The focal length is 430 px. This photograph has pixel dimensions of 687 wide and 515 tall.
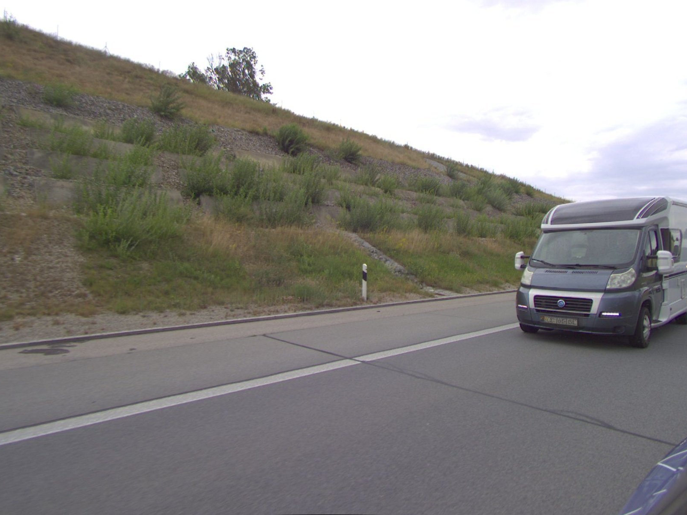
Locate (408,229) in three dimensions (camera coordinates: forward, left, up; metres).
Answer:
(23.53, -3.54, 1.47)

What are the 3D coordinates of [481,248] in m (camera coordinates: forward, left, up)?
(24.64, -7.89, 0.52)

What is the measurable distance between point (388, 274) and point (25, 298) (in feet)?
36.5

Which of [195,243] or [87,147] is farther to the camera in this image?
[87,147]

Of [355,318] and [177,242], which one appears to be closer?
[355,318]

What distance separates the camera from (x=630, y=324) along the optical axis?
706 centimetres

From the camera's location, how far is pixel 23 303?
8.35m

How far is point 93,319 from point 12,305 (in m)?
1.59

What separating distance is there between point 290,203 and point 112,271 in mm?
10317

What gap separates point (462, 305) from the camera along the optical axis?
42.6 ft

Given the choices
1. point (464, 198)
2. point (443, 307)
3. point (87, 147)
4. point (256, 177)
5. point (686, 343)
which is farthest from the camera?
point (464, 198)

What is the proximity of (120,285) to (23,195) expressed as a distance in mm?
6945

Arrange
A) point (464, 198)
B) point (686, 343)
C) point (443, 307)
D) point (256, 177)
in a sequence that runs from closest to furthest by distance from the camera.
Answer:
point (686, 343)
point (443, 307)
point (256, 177)
point (464, 198)

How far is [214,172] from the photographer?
69.8ft

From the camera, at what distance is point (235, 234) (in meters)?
14.9

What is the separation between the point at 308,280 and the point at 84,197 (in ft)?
30.1

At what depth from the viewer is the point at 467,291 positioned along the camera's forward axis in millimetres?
16180

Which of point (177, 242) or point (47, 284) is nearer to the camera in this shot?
point (47, 284)

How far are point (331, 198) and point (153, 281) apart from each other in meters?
16.3

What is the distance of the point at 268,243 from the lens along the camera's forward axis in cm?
1520

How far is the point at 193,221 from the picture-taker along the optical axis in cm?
1459

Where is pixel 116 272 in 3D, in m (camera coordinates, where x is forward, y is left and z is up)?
(10.39, 5.65, -0.36)

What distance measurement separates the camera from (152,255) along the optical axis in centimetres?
1172
